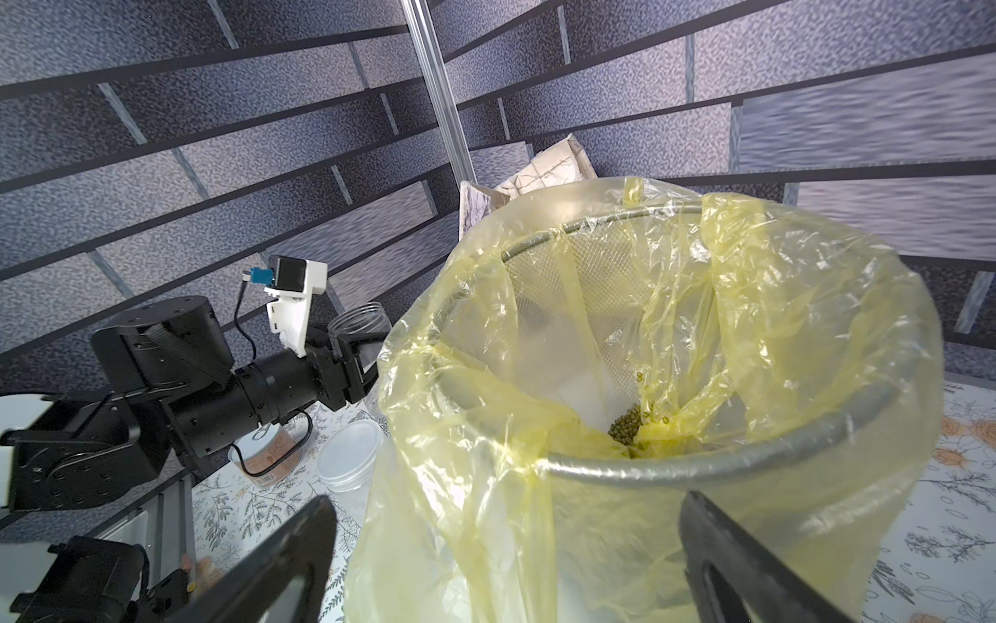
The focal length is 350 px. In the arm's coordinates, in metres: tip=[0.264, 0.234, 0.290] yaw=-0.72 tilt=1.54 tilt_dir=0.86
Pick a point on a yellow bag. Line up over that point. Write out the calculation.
Yellow bag: pixel (782, 302)
Where the gripper would land: (541, 607)
Error right in the image ≈ 0.161 m
Error up in the image ≈ 0.129 m
Image right, in the arm's axes = (cos(yaw), sin(yaw)) = (cos(-0.72), sin(-0.72)) = (0.752, -0.659)
Image up, in the arm's axes = (-sin(yaw), cos(yaw)) = (0.659, 0.752)
Move = error right × image right + error up × image up = 0.161 × (0.752, -0.659) + 0.129 × (0.659, 0.752) = (0.206, -0.009) m
New position = tip + move = (0.264, 0.234) + (0.206, -0.009) = (0.470, 0.225) m
Distance to move = √(0.206² + (-0.009)²) = 0.206 m
Lined up to begin with (within 0.02 m)? 0.206 ≥ 0.02, so no
